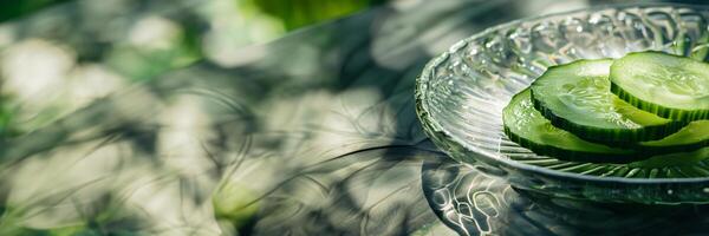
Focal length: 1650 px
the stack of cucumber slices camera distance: 49.6 cm
